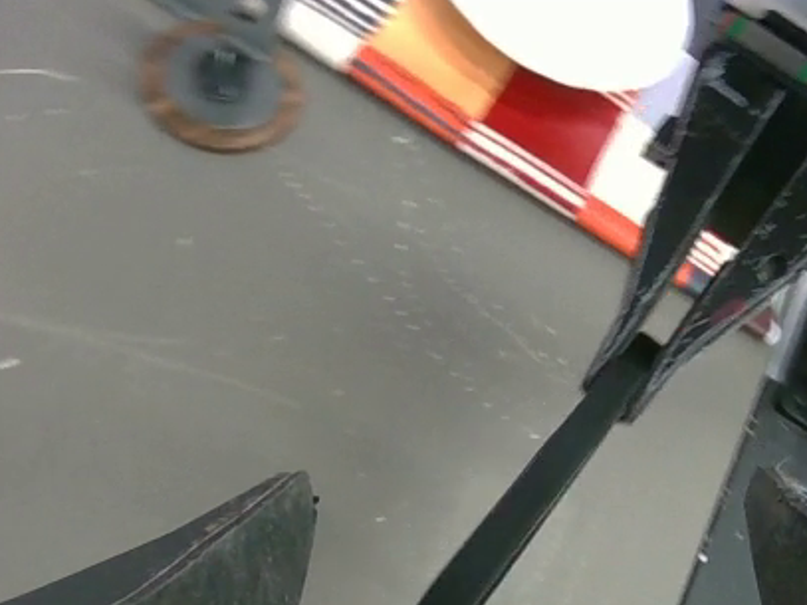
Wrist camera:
the brown-footed grey plate stand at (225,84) lateral side vs the fingertips: left
sideways offset of the phone from fingertips: left by 0.6 cm
jaw tips to the brown-footed grey plate stand forward along the approach axis: 37.1 cm
